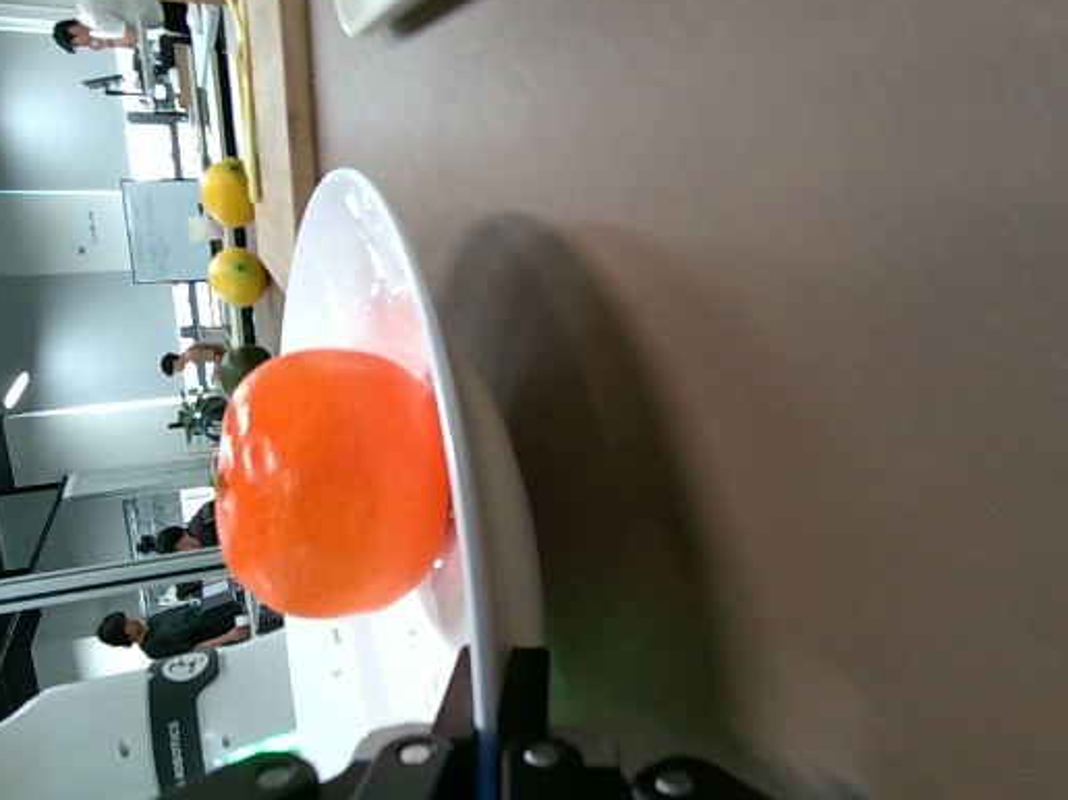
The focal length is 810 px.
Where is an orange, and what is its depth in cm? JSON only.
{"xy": [334, 500], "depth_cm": 17.4}
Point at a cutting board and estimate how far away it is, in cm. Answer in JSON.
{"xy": [274, 3], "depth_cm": 49.1}
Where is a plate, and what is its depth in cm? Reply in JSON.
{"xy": [368, 672], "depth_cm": 27.0}
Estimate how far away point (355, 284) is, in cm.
24.0
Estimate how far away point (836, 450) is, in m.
0.11
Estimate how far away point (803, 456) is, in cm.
11.5
